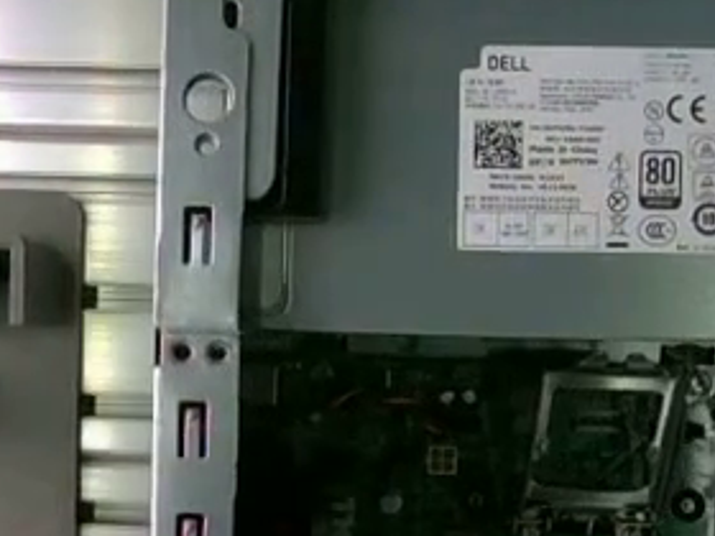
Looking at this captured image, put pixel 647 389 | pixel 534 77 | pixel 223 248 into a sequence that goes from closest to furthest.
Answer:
pixel 223 248
pixel 534 77
pixel 647 389

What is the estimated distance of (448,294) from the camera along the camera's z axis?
0.701 feet

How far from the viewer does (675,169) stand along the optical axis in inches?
8.60

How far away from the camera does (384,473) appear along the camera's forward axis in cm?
35.1

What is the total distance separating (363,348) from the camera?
14.25 inches

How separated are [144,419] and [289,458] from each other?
5.7 centimetres

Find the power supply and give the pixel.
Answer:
[397, 251]

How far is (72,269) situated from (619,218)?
214mm

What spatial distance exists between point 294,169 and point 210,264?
25 millimetres

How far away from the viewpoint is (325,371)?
1.156 ft

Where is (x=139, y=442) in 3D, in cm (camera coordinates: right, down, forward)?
(-8.0, 6.4, 36.2)

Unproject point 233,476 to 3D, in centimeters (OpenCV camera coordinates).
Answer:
(-2.4, 4.1, 19.4)

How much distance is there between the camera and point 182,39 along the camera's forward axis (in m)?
0.200

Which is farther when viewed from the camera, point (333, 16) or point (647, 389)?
point (647, 389)

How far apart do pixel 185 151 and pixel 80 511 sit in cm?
20.8

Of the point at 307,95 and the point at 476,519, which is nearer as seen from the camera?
the point at 307,95

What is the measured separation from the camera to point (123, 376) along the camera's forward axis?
1.194 feet

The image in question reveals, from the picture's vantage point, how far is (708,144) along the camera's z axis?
0.719ft
